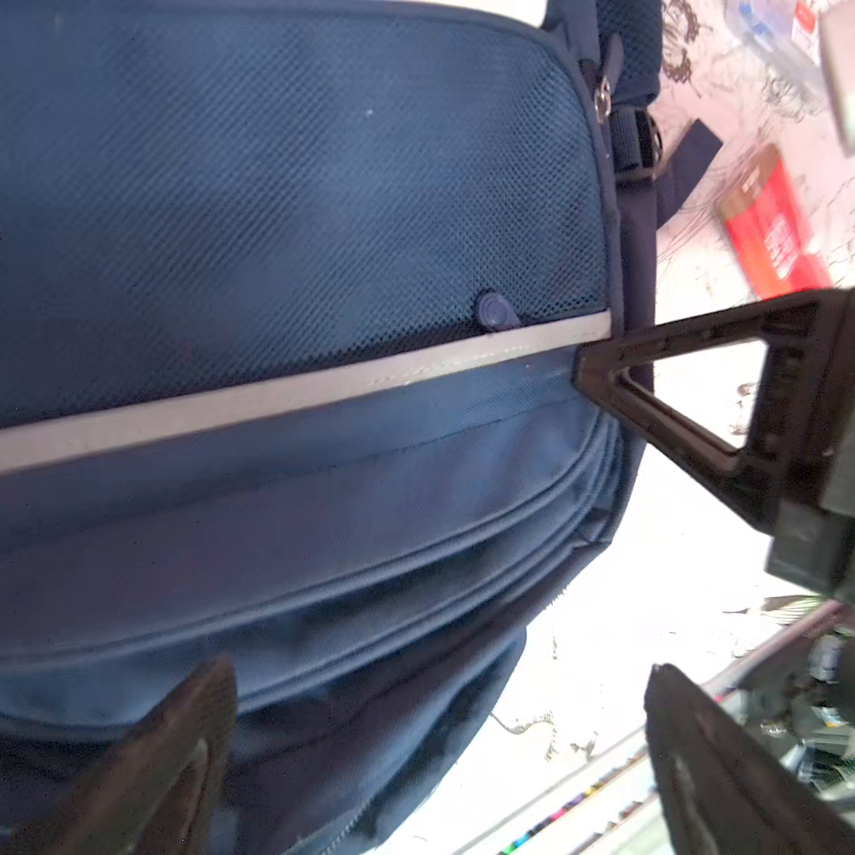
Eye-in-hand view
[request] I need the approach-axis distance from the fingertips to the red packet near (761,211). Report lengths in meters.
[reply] 0.30 m
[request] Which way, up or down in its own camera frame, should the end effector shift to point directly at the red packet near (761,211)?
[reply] Up
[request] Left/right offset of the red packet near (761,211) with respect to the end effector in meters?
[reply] 0.23 m right
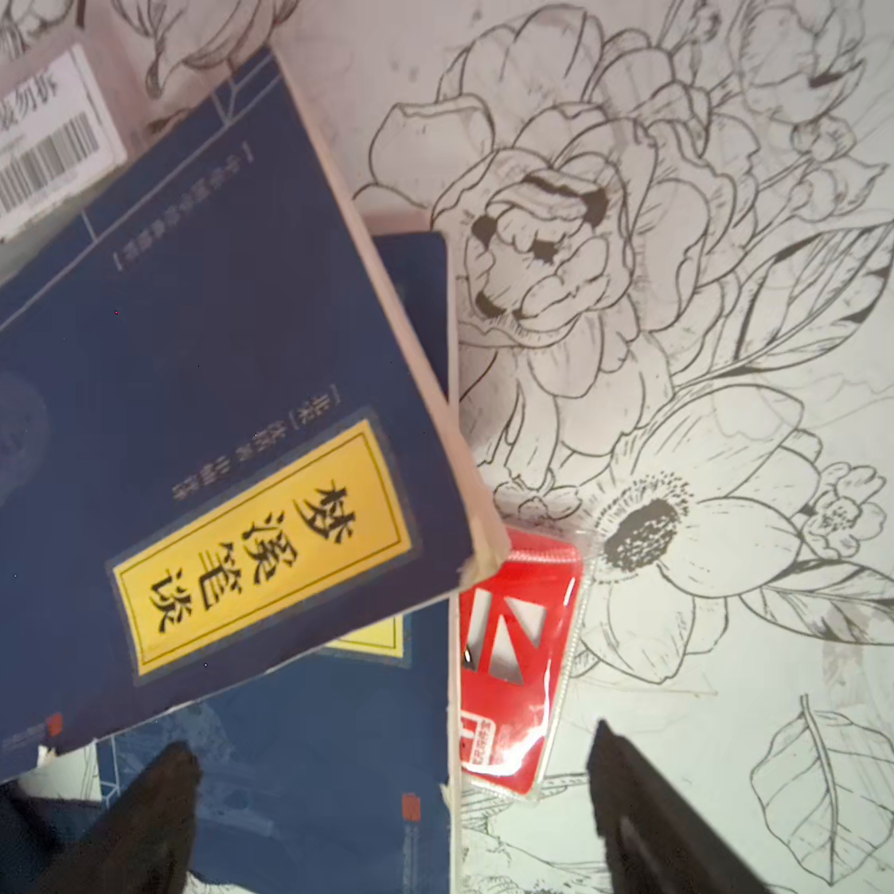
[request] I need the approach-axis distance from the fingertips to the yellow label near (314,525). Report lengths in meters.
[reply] 0.05 m
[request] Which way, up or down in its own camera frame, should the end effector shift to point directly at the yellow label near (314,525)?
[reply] Up
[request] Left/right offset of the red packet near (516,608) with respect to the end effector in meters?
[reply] 0.04 m right
